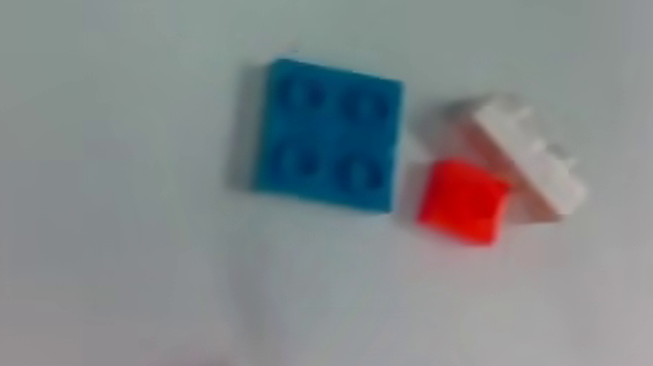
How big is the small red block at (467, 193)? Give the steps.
Actual size ≈ 1.7 cm
Endpoints: (453, 236), (477, 165)
Size in the image = √((477 - 453)² + (236 - 165)²) = 75 px
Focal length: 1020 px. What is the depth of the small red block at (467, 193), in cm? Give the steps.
Depth = focal length × actual size / size in the image = 1020 × 1.7 / 75 = 23.1 cm
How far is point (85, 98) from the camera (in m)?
0.237
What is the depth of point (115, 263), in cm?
23.0
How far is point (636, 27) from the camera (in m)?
0.263
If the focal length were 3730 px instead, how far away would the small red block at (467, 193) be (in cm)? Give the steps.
Depth = focal length × actual size / size in the image = 3730 × 1.7 / 75 = 84.5 cm
